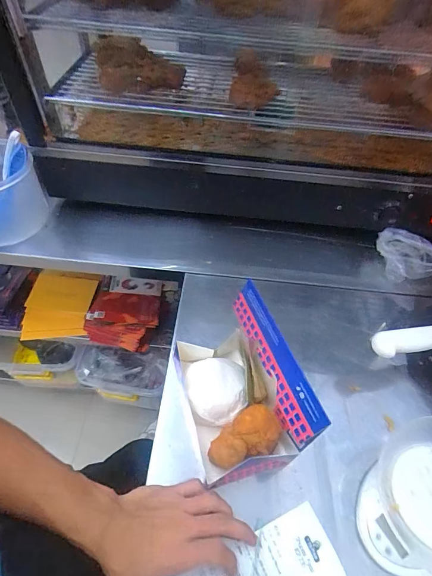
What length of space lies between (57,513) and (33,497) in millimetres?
29

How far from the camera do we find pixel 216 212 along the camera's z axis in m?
0.681

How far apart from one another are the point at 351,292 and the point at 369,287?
4.2 cm

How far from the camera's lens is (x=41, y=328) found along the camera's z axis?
895mm

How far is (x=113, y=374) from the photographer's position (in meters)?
1.001

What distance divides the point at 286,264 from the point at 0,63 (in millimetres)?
616

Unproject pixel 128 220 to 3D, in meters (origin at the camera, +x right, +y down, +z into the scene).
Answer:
(-0.185, -0.143, 0.718)

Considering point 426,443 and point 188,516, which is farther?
point 426,443

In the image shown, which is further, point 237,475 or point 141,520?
point 237,475

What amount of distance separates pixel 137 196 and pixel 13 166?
8.52 inches

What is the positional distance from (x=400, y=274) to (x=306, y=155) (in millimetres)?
276

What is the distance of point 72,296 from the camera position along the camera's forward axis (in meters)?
0.907

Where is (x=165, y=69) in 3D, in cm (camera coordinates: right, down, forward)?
(-8.9, -38.2, 59.3)

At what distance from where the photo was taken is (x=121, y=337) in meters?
0.877

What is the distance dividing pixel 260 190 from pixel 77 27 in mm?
378

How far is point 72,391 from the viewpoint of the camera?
3.934ft

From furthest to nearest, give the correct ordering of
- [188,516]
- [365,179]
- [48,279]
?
1. [48,279]
2. [365,179]
3. [188,516]

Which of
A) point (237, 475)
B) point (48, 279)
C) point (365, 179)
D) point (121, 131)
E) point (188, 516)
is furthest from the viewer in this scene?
point (48, 279)

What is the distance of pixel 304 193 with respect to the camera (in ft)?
2.027

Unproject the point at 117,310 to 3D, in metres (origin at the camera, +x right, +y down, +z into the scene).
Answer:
(-0.254, 0.059, 0.876)

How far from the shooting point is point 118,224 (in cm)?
72.1

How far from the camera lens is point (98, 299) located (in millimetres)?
889

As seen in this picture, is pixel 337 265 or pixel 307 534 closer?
pixel 307 534
